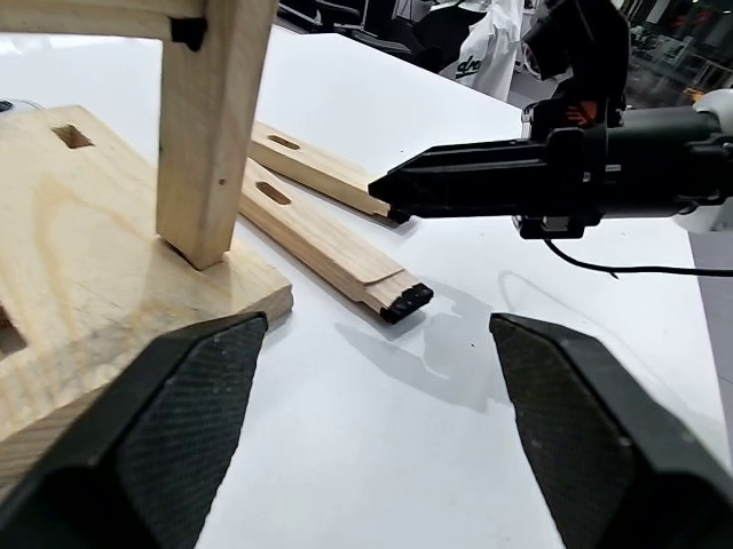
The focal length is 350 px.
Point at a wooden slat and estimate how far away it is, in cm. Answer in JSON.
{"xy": [212, 82], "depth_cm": 11.7}
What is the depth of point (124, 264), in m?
0.167
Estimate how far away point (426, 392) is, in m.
0.182
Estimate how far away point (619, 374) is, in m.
0.060
